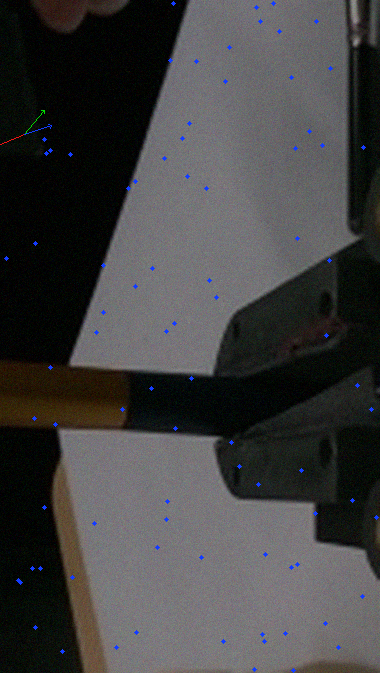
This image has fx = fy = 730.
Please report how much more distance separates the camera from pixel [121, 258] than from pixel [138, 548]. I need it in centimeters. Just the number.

11.6

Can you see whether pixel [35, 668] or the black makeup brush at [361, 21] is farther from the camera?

pixel [35, 668]

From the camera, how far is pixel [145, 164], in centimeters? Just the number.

54.7

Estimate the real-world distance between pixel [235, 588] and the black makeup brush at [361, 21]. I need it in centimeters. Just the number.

24.3

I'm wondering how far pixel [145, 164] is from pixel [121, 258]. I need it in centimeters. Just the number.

6.7

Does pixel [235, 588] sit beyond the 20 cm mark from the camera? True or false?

true

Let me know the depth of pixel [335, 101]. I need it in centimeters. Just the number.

32.9

